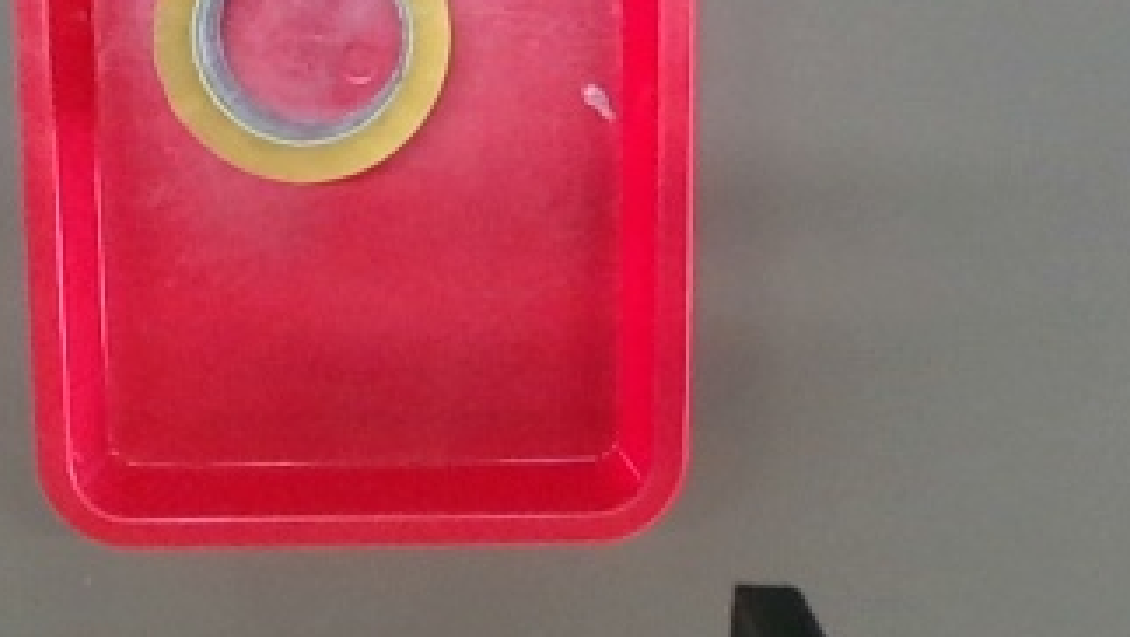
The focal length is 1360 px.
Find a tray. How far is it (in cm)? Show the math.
Position in the image: (355, 327)
Edges: (23, 132), (691, 122)
Apparent size = sqrt((691 - 23)**2 + (132 - 122)**2) = 668 px
Actual size ~ 26.5 cm
Depth = focal length * actual size / apparent size = 1360 * 26.5 / 668 = 54.0 cm
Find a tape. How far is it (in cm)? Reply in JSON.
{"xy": [183, 36], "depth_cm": 51.0}
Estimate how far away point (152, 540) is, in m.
0.55
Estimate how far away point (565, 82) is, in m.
0.56
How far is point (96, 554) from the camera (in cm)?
58.4
